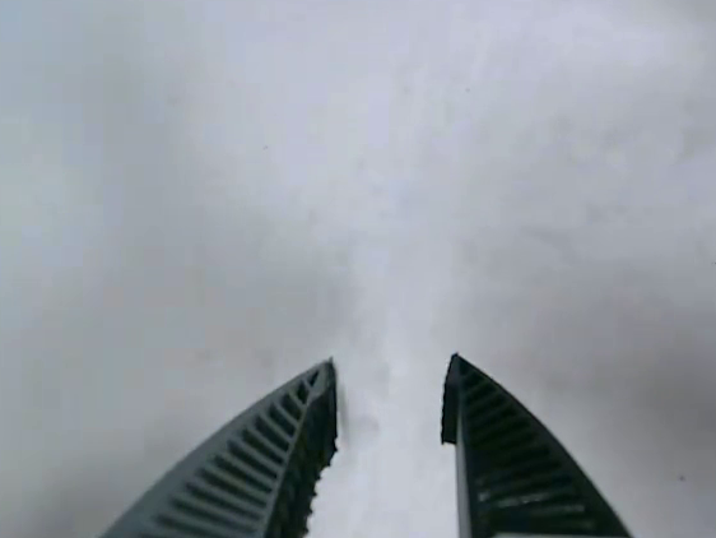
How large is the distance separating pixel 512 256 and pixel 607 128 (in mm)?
49

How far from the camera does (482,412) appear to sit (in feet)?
0.362

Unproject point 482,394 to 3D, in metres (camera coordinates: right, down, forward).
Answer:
(0.025, 0.025, 0.117)

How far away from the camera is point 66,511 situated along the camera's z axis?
6.44 inches

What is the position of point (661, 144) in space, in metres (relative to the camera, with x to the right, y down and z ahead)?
(0.089, -0.037, 0.171)

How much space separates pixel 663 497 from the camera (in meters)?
0.156

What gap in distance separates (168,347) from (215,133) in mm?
66

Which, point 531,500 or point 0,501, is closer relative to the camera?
point 531,500

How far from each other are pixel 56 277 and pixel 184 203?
0.043 meters

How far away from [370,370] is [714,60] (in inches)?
5.48

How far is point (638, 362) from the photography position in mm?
161

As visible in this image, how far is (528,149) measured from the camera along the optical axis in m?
0.173

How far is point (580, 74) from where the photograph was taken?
0.177 m

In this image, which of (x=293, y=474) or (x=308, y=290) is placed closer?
(x=293, y=474)

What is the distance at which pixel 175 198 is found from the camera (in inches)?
6.91

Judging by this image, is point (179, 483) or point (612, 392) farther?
point (612, 392)

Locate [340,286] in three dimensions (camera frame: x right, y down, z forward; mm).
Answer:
(-5, 5, 168)

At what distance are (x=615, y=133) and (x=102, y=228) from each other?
0.156 metres

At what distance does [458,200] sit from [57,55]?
0.136 m

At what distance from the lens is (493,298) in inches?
6.53

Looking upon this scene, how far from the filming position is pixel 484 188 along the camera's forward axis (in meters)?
0.171
